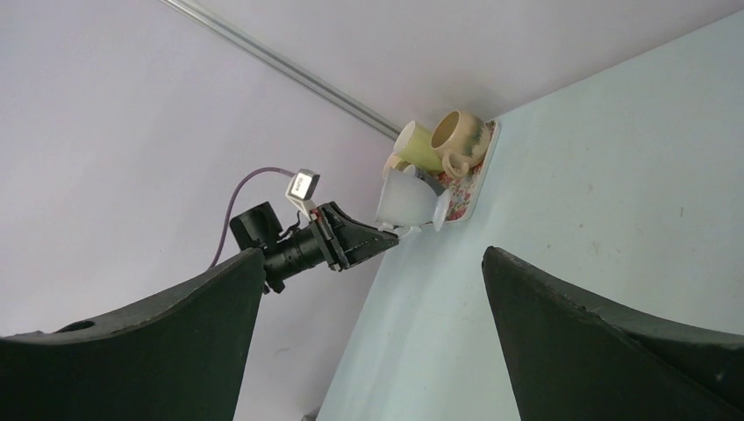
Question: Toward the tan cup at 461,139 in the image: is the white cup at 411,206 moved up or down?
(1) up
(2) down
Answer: (1)

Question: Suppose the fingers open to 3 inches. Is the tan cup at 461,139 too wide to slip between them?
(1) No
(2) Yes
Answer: (2)

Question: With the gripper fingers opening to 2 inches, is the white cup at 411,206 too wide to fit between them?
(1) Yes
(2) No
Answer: (1)

